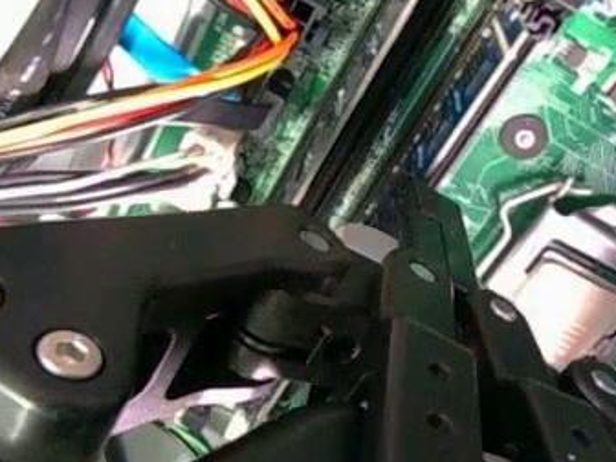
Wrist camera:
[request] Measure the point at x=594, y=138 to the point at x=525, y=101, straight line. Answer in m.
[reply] 0.021 m
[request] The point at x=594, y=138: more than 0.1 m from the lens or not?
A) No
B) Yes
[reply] B)
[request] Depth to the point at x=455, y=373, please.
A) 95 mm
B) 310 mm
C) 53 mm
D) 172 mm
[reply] A)
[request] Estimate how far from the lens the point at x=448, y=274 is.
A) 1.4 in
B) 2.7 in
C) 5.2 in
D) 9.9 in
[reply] C)
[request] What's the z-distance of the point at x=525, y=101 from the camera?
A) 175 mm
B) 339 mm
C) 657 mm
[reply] A)
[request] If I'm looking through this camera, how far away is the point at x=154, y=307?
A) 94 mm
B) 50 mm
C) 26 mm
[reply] A)
